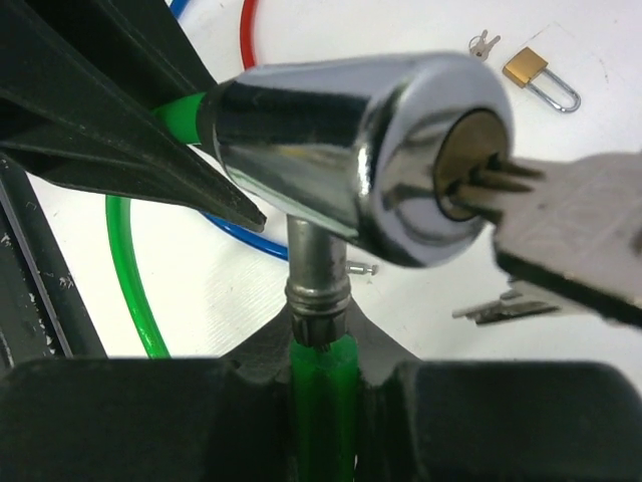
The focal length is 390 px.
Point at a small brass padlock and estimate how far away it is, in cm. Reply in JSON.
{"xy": [527, 64], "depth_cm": 35.4}
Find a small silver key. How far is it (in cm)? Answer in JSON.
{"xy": [477, 47], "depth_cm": 37.6}
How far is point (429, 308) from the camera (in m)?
0.326
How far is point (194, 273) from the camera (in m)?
0.368
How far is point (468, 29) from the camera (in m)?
0.386
